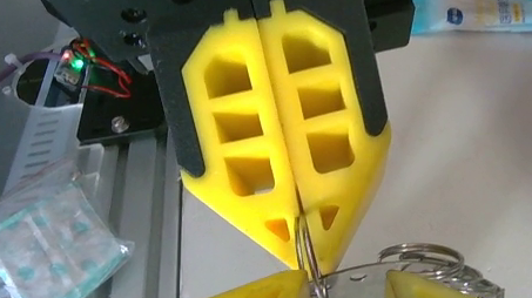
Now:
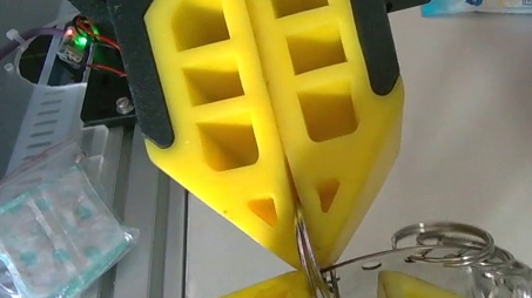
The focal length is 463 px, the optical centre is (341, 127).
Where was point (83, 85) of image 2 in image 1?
[80, 105]
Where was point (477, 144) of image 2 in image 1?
[459, 155]
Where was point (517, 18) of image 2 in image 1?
[496, 35]
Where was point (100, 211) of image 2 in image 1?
[96, 226]
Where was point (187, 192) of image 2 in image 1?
[181, 207]
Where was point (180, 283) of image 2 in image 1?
[174, 293]
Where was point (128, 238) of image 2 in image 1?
[124, 251]
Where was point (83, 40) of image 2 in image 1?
[80, 63]
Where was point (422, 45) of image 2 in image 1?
[406, 62]
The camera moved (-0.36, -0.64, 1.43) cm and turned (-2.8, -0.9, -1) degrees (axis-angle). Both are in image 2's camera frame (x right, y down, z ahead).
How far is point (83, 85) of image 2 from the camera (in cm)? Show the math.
Same point in image 1: (80, 105)
Lens distortion: small
Corrected for the turn = (80, 105) rotated by (2.8, 0.9, 1) degrees = (89, 78)
Shift in y = 78 − 85 = -7 px, too small to triangulate
Depth ≈ 38.2 cm
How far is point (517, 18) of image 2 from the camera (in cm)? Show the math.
Same point in image 1: (496, 35)
Lens distortion: small
Corrected for the turn = (496, 35) rotated by (2.8, 0.9, 1) degrees = (508, 14)
Shift in x = 508 − 517 = -9 px, too small to triangulate
Depth ≈ 41.9 cm
